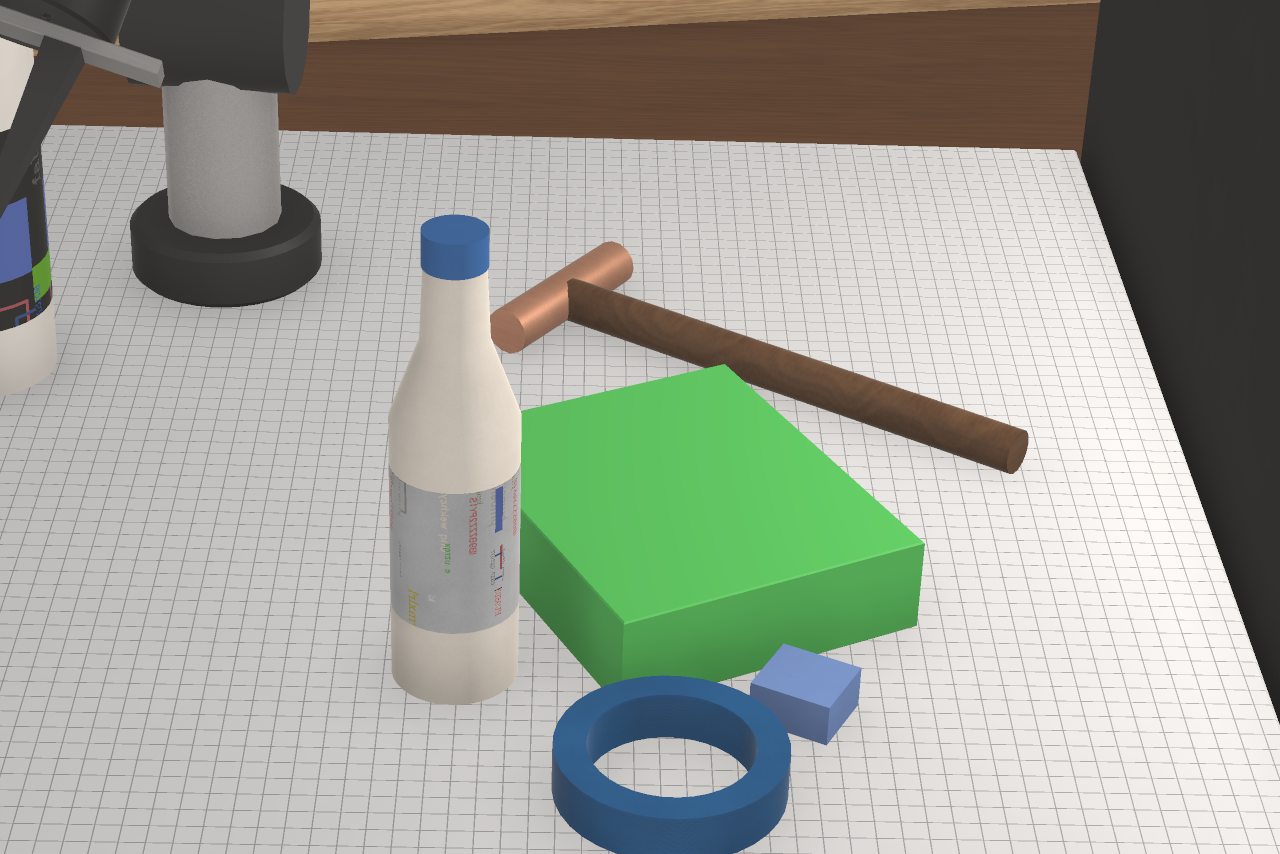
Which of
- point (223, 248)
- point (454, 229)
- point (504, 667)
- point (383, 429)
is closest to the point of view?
point (454, 229)

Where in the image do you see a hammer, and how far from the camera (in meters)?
(747,357), 1.569 meters

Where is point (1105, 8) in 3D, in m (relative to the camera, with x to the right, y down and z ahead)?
(0.301, -0.270, 1.818)

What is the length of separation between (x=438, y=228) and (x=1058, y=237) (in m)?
0.644

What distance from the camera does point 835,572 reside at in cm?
133.5

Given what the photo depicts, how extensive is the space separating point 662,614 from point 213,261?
0.455 m

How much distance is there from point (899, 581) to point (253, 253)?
18.71 inches

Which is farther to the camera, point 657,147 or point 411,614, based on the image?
point 657,147

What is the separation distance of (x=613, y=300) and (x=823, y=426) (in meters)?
0.153

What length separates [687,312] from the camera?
165.7cm

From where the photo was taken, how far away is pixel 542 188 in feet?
5.898

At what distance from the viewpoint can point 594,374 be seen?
5.212 feet

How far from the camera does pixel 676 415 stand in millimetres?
1452

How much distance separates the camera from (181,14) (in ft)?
5.139

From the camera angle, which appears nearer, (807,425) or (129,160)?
(807,425)

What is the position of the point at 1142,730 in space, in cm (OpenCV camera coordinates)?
(23.4, 14.1, 131.1)

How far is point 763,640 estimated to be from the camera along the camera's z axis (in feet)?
4.375

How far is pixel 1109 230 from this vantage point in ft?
5.870
